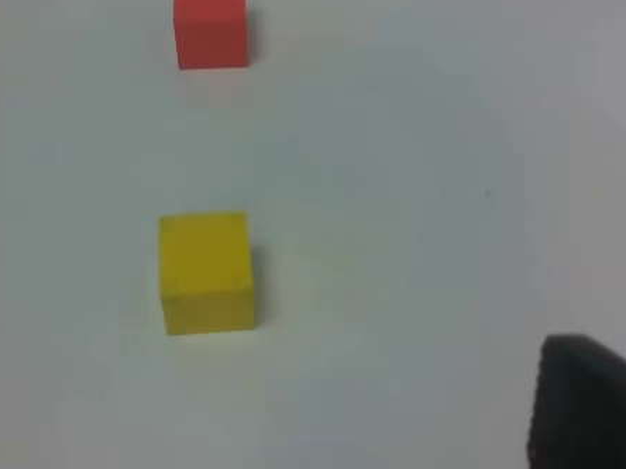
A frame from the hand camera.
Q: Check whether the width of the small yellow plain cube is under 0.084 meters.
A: yes
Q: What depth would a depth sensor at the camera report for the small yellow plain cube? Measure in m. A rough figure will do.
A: 0.37 meters
